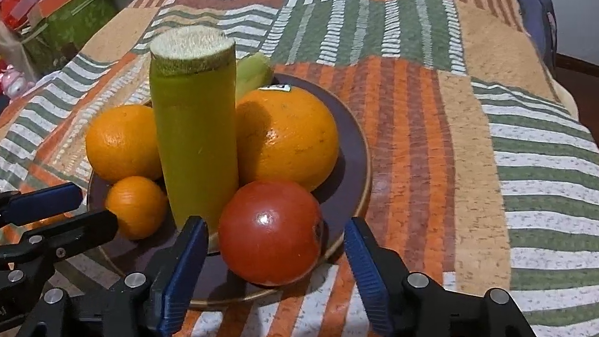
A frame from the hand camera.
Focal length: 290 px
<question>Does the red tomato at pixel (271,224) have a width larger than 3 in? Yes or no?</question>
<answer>no</answer>
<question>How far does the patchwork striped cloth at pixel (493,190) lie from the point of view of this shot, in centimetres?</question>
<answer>14.4 cm</answer>
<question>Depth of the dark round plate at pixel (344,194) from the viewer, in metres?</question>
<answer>0.159 m</answer>
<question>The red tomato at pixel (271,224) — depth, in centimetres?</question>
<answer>11.6 cm</answer>
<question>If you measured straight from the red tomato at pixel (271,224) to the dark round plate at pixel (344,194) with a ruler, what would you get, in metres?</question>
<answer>0.060 m</answer>
